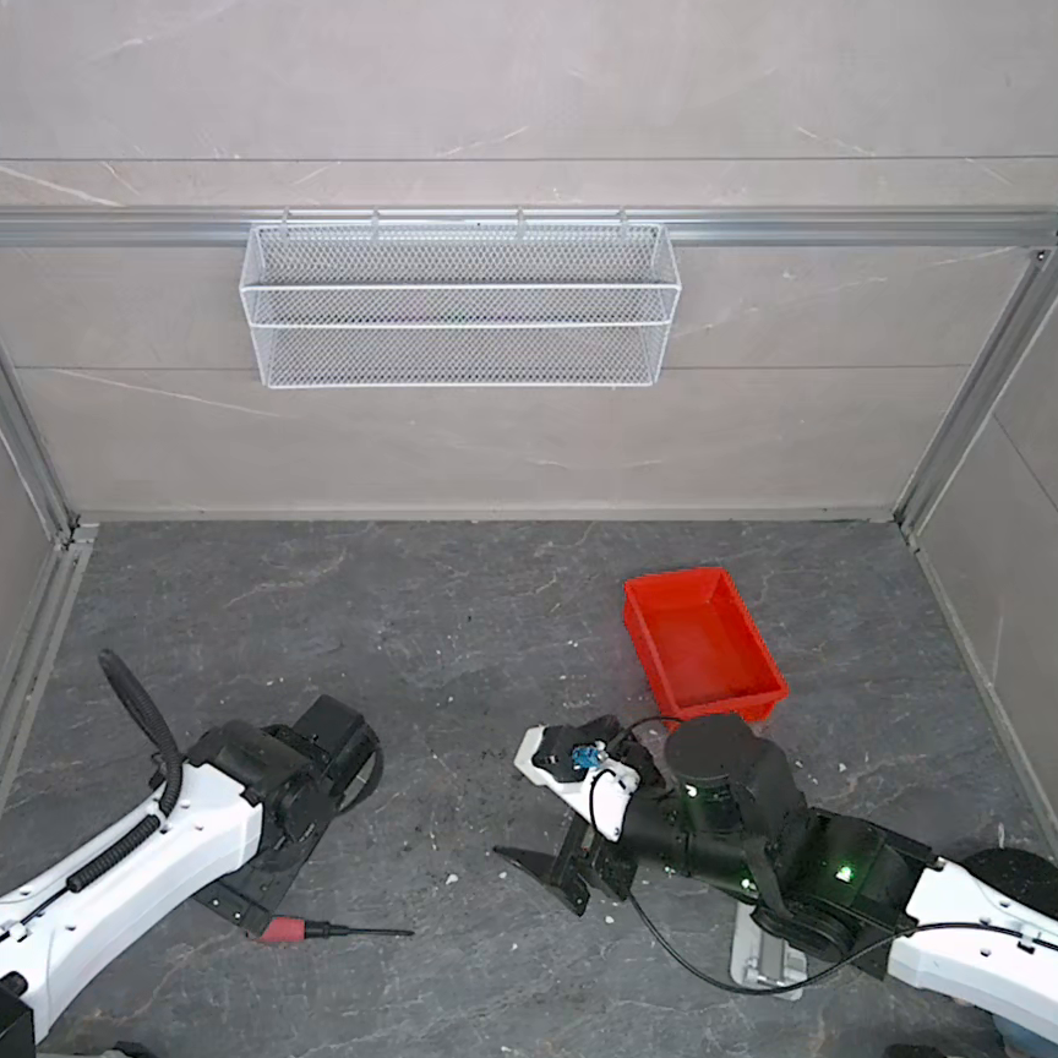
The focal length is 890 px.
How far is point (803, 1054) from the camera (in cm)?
80.6
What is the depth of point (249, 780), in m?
0.575
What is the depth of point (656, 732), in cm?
101.8
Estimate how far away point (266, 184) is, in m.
0.915
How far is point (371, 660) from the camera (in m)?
1.091
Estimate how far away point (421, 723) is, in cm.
103.3
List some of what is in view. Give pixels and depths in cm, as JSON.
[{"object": "white wire mesh basket", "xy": [568, 307], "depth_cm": 91.3}]
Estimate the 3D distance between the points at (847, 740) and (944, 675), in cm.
16.7
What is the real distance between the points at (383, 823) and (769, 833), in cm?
49.0
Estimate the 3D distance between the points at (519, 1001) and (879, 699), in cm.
55.8
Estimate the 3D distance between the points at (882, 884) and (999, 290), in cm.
80.3
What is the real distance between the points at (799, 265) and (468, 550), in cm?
51.9
